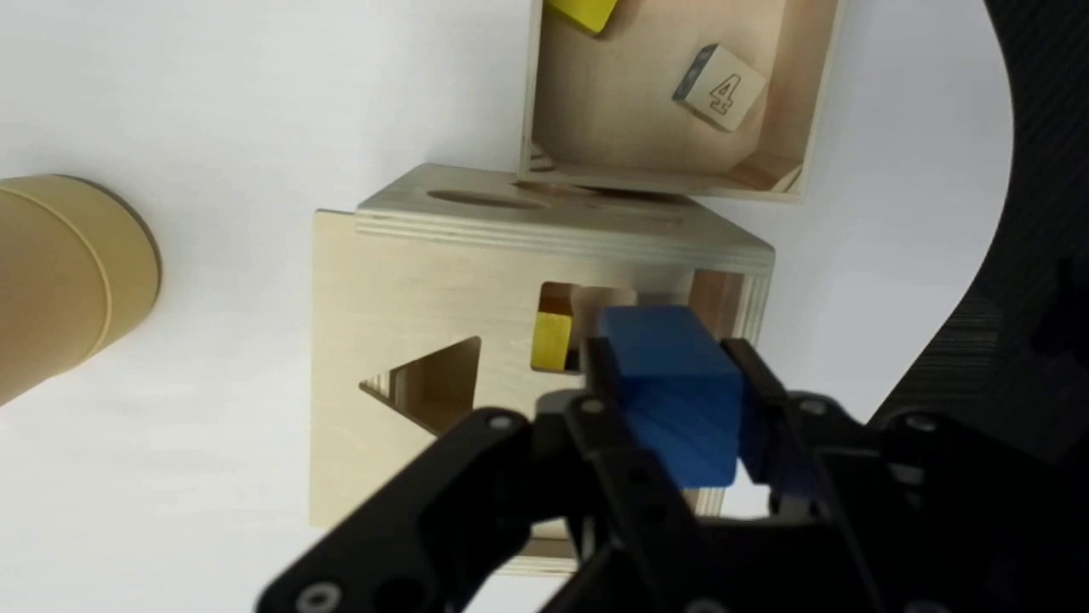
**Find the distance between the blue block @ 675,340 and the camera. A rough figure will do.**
about 0.16 m

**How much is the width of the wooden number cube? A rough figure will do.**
about 0.04 m

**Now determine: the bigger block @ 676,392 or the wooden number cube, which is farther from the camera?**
the wooden number cube

